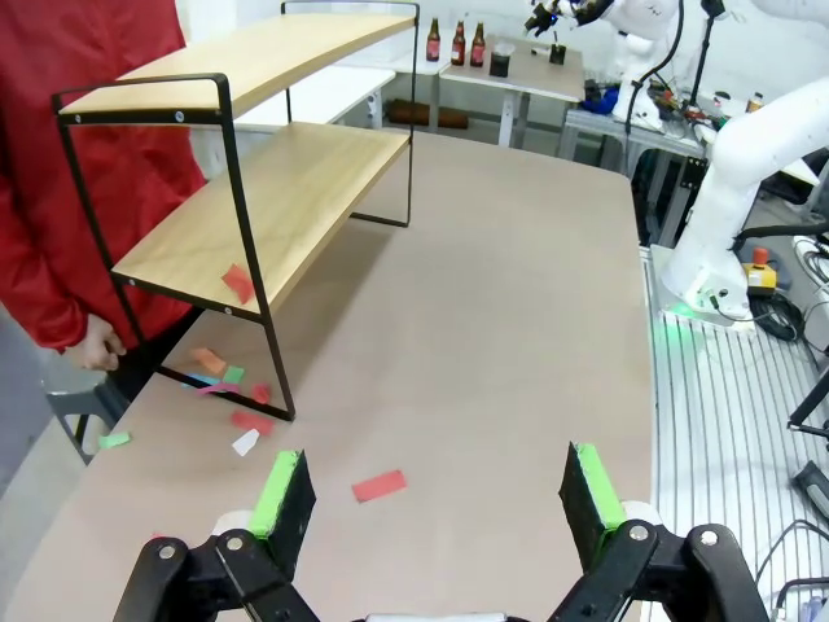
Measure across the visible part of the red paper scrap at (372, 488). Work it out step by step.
Real size ≈ 5.4 cm
Opposite edges: (353, 496), (405, 477)
Apparent size = √((405 - 353)² + (496 - 477)²) = 55 px
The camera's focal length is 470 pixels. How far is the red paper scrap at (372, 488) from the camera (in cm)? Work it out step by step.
Depth = focal length × real size / apparent size = 470 × 5.4 / 55 = 46.1 cm
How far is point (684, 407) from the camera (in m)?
0.695
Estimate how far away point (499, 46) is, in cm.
185.4
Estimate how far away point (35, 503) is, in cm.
113.0
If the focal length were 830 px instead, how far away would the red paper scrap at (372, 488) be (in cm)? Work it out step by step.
Depth = focal length × real size / apparent size = 830 × 5.4 / 55 = 81.5 cm
